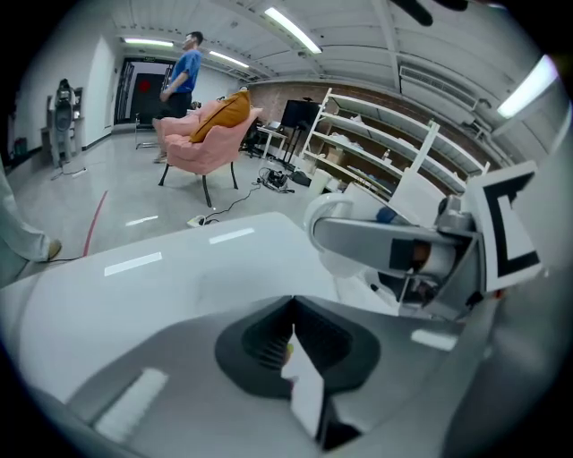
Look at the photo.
Work out how far the spot at (257, 241) is from the camera's viewpoint. (Unit: cm) A rough figure will do.
29 cm
Compare the depth of the spot at (346, 248) and the spot at (177, 141). Which is farther?
The spot at (177, 141)
Point to the pink armchair, then give the depth in cm.
(207, 144), 73 cm
